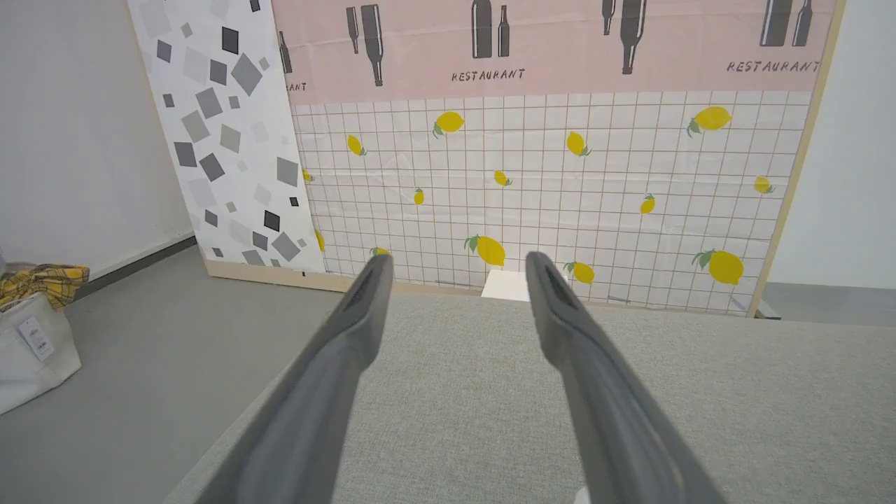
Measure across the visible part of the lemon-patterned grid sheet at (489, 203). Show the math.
True size ≈ 124.2 cm
Edge pixels: (310, 203), (780, 203)
Size in pixels = 780 − 310 = 470 px
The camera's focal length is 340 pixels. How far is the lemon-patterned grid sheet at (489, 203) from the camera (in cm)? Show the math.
Distance from the camera = focal length × true size ÷ size in pixels = 340 × 124.2 ÷ 470 = 89.8 cm
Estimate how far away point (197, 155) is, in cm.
111.8
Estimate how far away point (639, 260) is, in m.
0.886
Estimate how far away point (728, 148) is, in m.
0.739
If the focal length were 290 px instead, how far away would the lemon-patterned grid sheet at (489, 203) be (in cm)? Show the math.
Distance from the camera = focal length × true size ÷ size in pixels = 290 × 124.2 ÷ 470 = 76.6 cm
